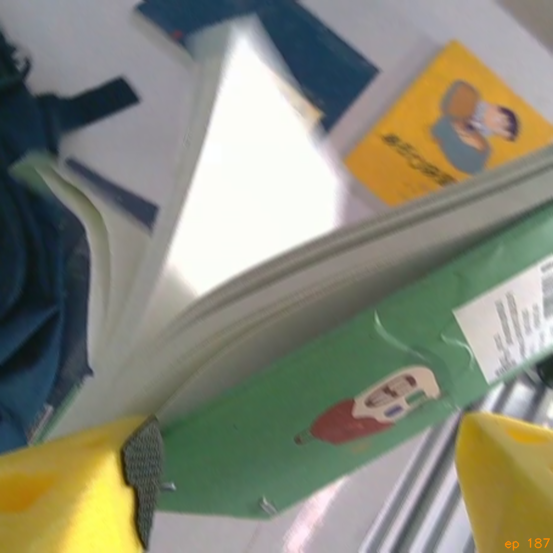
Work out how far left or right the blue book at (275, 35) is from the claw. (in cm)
left: 2.6
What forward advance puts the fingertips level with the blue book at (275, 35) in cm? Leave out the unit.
39.8
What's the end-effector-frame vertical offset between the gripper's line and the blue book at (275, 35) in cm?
up: 6.8
